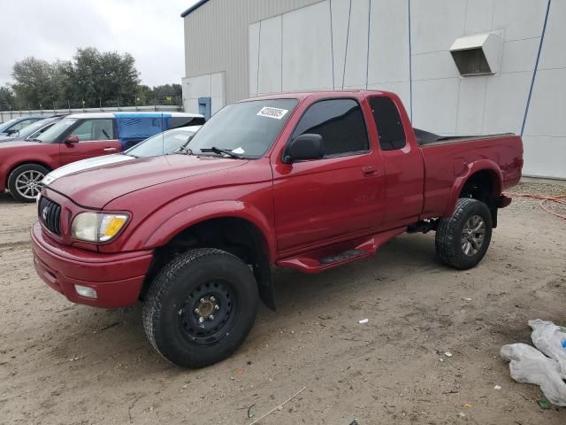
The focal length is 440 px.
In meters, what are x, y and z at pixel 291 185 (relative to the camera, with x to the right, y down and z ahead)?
(0.07, -0.21, 3.45)

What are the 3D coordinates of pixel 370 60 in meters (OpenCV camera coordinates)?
(2.70, -4.65, 13.52)

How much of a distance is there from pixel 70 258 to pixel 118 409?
0.98m

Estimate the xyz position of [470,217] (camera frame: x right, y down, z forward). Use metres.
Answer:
(2.09, 0.05, 4.91)

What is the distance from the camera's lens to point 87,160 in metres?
5.73

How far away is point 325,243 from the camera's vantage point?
12.5 ft

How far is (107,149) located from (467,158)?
24.4ft

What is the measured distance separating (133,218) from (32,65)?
78.0 m

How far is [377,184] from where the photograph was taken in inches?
158

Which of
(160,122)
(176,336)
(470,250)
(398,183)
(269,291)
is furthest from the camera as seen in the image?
(160,122)

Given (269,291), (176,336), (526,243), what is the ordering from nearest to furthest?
(176,336), (269,291), (526,243)

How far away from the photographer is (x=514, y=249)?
5816 mm

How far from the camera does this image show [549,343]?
3158 millimetres

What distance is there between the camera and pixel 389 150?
4199 millimetres

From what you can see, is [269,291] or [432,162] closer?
[269,291]

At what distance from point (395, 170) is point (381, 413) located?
88.3 inches

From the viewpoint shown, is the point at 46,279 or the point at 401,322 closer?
the point at 46,279

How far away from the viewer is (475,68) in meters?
10.8

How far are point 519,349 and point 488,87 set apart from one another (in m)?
9.21

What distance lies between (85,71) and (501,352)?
55.6 m

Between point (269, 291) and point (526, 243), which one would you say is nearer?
point (269, 291)

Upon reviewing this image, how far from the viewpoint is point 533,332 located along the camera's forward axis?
135 inches

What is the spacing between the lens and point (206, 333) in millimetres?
3127
